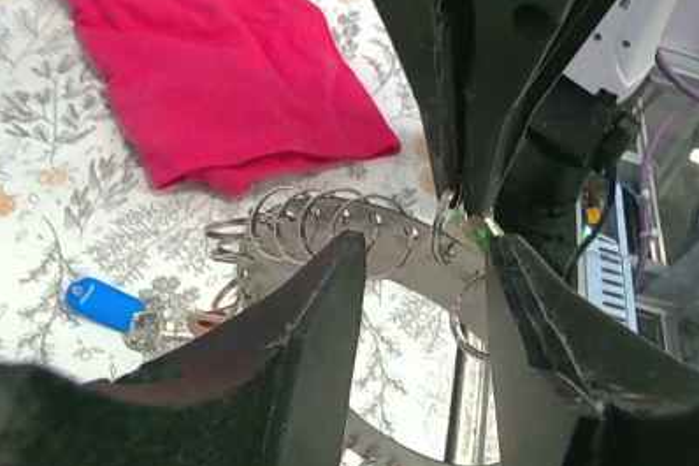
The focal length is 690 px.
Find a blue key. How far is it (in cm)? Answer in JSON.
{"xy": [92, 298], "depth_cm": 41.1}
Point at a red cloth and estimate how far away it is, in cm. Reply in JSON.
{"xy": [232, 90], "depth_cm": 53.8}
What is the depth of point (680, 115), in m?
0.733
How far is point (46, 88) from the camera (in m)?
0.525
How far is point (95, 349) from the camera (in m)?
0.398
